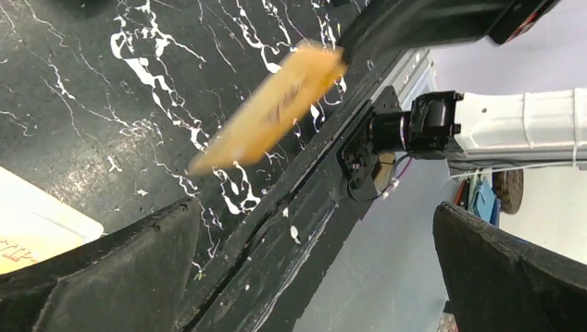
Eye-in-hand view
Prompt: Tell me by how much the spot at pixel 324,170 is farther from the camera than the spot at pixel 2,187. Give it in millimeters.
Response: The spot at pixel 324,170 is farther by 272 mm.

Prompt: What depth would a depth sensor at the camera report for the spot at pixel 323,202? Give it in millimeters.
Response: 543 mm or so.

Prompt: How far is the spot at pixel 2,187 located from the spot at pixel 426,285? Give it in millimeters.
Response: Roughly 721 mm.

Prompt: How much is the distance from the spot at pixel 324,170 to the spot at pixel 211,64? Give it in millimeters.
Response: About 216 mm.

